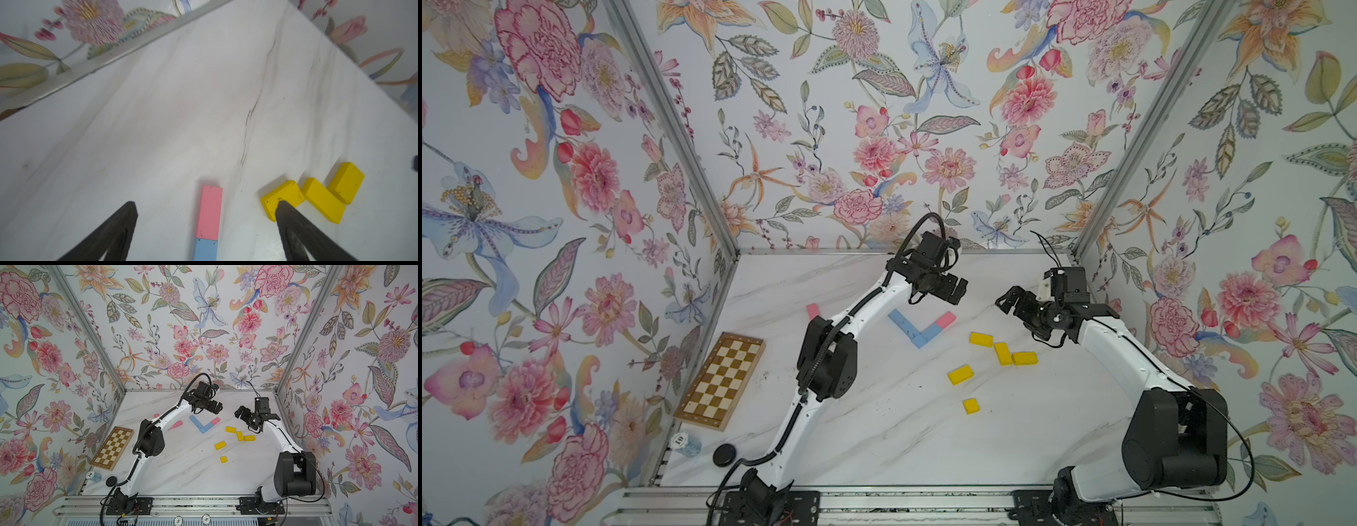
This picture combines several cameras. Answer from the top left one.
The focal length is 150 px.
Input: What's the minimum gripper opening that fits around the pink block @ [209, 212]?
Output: 2.9 cm
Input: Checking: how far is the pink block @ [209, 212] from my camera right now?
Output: 19.7 cm
